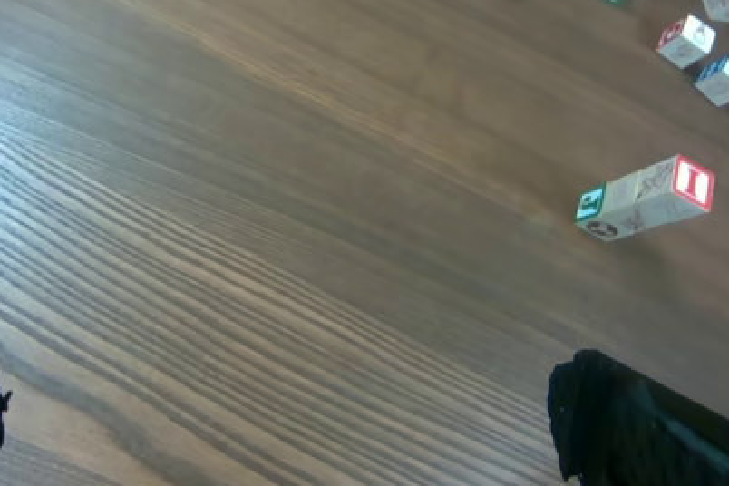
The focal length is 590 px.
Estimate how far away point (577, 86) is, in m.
0.501
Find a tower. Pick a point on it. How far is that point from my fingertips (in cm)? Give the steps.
Where the fingertips would meet: at (278, 383), depth ≈ 9.5 cm
Tower: at (648, 196), depth ≈ 38.4 cm
Forward = object depth − fingertip depth = 38.4 − 9.5 = 28.9 cm
Right of the fingertips ≈ 24.0 cm
Down from the fingertips ≈ -2.0 cm
Distance = √(forward² + right² + down²) = √(28.9² + 24.0² + (-2.0)²) = 37.6 cm
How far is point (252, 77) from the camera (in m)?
0.428
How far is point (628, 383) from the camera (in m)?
0.079
